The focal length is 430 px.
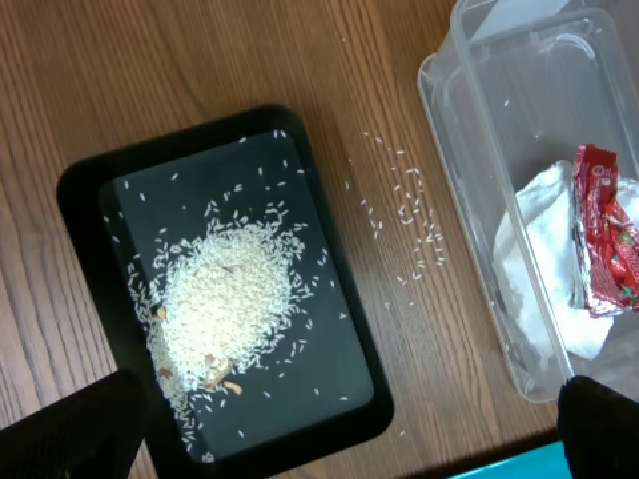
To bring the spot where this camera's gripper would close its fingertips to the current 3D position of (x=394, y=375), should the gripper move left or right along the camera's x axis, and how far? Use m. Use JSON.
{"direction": "right", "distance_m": 0.059}

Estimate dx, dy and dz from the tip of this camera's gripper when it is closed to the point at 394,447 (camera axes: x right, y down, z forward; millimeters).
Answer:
(60, 150, 281)

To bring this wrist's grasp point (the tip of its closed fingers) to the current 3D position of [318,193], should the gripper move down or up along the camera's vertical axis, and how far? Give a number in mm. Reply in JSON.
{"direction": "up", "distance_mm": 73}

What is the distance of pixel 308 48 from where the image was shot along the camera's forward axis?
0.368m

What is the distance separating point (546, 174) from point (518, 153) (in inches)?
1.73

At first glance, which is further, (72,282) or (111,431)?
(72,282)

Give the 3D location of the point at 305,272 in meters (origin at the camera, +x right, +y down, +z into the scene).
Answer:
(-0.011, 0.027, 0.368)

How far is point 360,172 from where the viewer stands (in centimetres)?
37.0

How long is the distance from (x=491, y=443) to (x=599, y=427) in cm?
35.2

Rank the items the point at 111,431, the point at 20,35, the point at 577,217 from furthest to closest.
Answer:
the point at 20,35, the point at 577,217, the point at 111,431

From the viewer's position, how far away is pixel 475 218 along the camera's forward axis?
1.211 ft

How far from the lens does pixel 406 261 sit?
0.373 m

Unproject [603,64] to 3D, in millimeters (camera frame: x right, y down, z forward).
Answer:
(258, -159, 369)

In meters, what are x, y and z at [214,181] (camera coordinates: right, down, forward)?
(-0.085, -0.048, 0.364)

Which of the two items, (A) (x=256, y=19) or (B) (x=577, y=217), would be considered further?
(A) (x=256, y=19)

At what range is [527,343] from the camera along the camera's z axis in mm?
361

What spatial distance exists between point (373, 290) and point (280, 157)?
0.138m

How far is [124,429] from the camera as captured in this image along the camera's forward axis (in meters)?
0.090

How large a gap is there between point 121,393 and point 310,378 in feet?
0.972

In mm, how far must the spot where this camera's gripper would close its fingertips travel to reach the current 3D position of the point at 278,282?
275

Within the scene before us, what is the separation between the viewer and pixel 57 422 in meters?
0.072

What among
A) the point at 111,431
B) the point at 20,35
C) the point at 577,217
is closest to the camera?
the point at 111,431

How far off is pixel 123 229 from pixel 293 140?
0.156 meters

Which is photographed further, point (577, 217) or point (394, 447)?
point (394, 447)

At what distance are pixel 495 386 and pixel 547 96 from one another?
265 millimetres

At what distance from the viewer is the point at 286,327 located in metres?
0.368

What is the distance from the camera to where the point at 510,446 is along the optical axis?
1.241 ft
